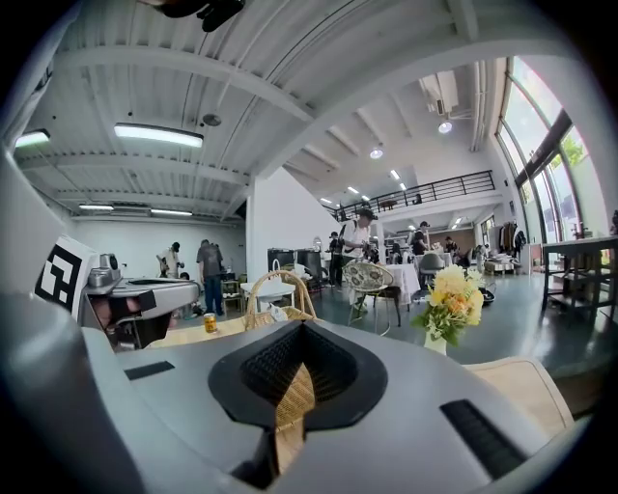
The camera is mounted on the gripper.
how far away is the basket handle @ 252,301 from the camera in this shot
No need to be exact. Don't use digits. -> Twenty-eight centimetres.
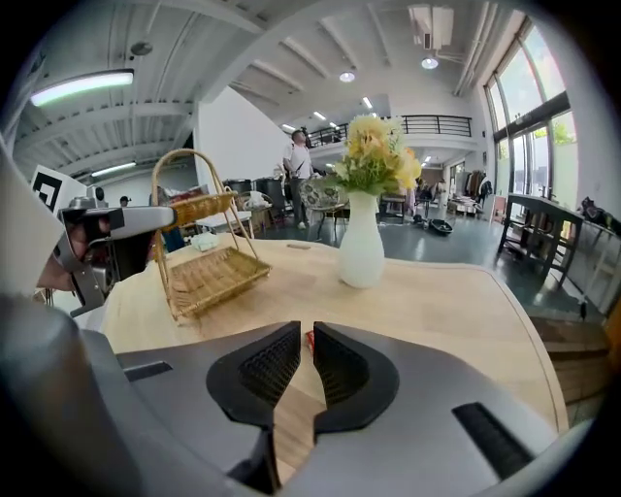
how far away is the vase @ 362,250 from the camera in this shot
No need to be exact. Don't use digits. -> Twenty-seven centimetres.
